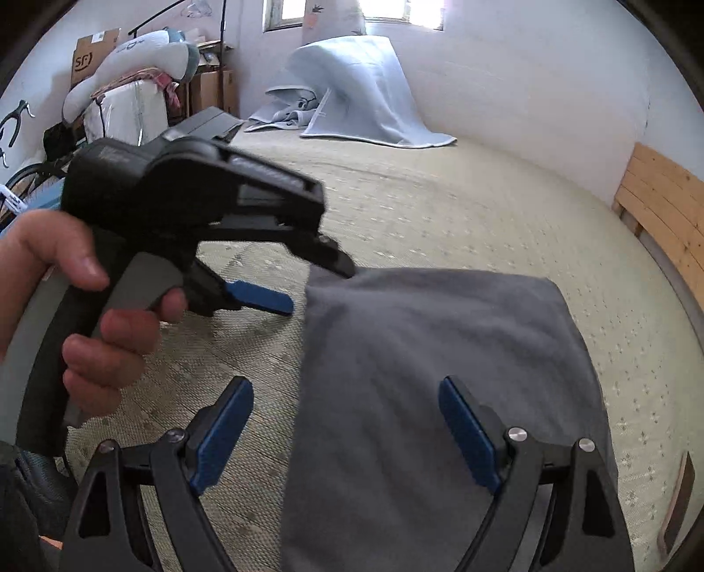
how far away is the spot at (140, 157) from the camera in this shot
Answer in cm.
8.1cm from the camera.
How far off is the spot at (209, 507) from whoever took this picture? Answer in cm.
12.7cm, roughly.
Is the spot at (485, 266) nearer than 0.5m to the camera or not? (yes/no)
Yes
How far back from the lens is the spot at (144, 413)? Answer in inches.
Roughly 6.3in from the viewpoint.
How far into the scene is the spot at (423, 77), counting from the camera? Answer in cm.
Maybe 87.9cm.
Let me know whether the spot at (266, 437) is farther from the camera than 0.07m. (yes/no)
Yes
